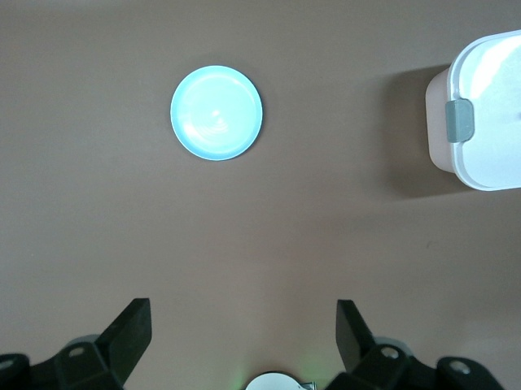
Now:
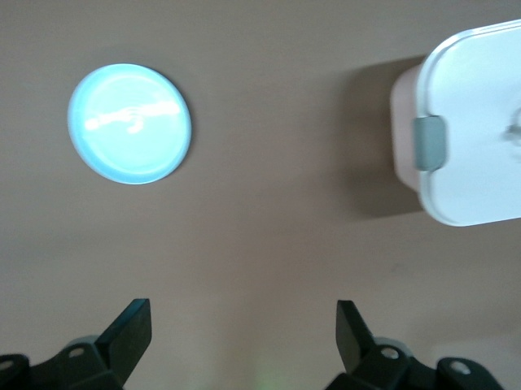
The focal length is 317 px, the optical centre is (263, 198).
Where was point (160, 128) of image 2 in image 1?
[238, 117]
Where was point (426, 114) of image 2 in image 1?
[456, 98]
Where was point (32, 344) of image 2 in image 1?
[113, 299]
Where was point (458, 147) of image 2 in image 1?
[483, 124]
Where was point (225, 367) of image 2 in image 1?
[274, 332]
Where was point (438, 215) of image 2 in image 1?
[468, 180]
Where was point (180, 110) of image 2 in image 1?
[255, 103]
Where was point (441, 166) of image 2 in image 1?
[469, 139]
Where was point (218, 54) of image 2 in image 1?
[288, 61]
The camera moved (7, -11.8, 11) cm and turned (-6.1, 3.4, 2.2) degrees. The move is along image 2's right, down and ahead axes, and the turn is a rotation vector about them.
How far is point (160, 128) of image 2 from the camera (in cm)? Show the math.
In image 1: (238, 117)
Lens distortion: small
Corrected for the turn = (238, 117) rotated by (6.1, -3.4, -2.2) degrees = (214, 81)
Shift in x = 214 − 160 = 54 px
Pixels from centre = 214 − 263 = -49 px
Depth = (focal length × move right − pixels from centre × move ahead) ÷ shift = (317 × 7 − (-49) × 11) ÷ 54 = (2219 − (-539)) ÷ 54 = 2758 ÷ 54 = 51.1 cm
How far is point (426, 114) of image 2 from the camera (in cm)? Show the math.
In image 1: (456, 98)
Lens distortion: small
Corrected for the turn = (456, 98) rotated by (6.1, -3.4, -2.2) degrees = (434, 56)
Shift in y = 56 − 114 = -58 px
Pixels from centre = 56 − 198 = -142 px
Depth = (focal length × move down − pixels from centre × move ahead) ÷ shift = (317 × (-11.8) − (-142) × 11) ÷ (-58) = (-3740.6 − (-1562)) ÷ (-58) = -2178.6 ÷ (-58) = 37.6 cm
